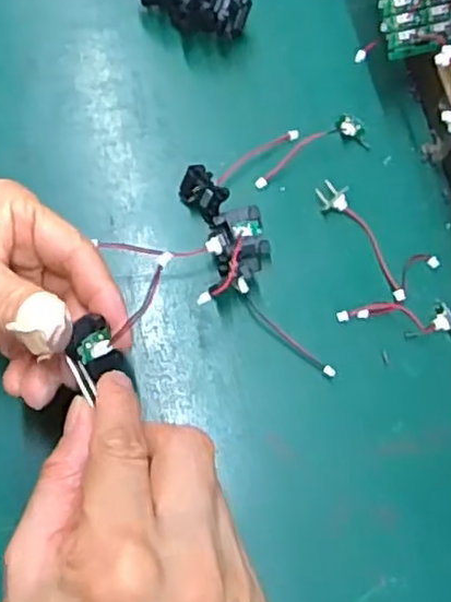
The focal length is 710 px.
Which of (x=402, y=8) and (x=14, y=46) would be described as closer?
(x=402, y=8)

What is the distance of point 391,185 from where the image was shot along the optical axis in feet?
1.164

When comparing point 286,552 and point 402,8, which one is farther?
point 402,8

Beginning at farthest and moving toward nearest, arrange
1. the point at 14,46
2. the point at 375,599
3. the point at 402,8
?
the point at 14,46
the point at 402,8
the point at 375,599

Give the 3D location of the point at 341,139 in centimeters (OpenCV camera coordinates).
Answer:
(5.7, -8.0, 35.7)

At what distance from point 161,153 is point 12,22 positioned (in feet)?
0.375

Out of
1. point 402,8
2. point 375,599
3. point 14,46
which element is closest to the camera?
point 375,599

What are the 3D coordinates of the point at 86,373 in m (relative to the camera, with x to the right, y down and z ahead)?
(-0.051, 0.026, 0.255)

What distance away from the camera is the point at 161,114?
362 millimetres

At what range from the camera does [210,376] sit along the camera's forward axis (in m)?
0.318

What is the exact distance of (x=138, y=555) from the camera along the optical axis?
19.3cm

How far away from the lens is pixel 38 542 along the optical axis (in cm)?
22.0

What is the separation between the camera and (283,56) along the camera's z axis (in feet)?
1.235

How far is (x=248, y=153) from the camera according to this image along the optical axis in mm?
352

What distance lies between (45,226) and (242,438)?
0.123 metres

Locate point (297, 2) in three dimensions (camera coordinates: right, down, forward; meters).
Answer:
(0.038, -0.162, 0.388)

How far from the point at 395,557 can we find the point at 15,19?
0.325 meters

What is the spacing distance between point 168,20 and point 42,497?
0.265 meters

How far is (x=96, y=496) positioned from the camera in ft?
0.687

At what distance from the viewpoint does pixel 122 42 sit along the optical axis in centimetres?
37.8

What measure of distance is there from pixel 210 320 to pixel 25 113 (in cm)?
14.4

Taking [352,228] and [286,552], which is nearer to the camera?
[286,552]
